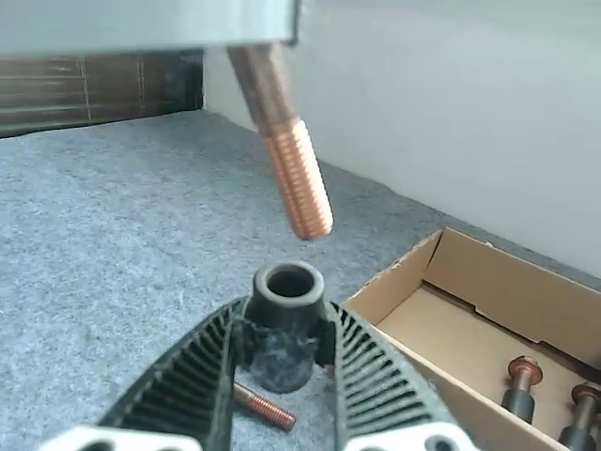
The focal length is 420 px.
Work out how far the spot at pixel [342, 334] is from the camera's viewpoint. 0.106 meters.
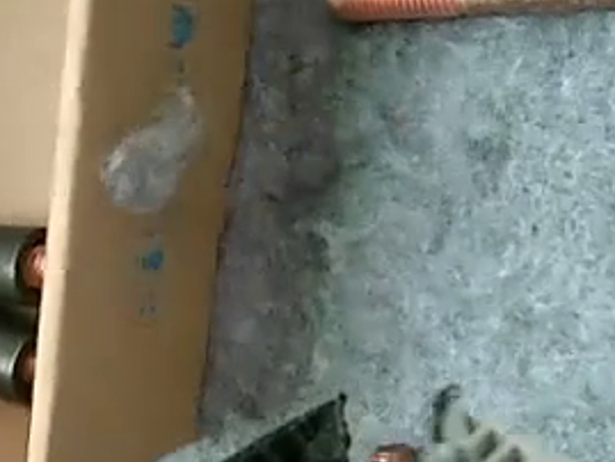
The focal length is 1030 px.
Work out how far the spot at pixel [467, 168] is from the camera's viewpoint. 0.200 meters.
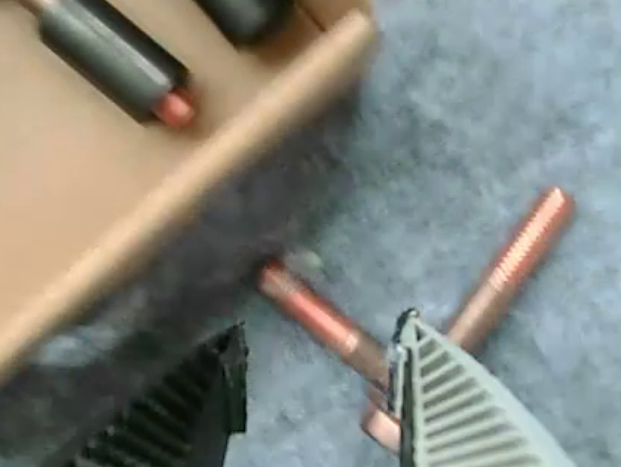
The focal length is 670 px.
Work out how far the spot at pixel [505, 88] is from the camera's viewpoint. 0.170 meters.
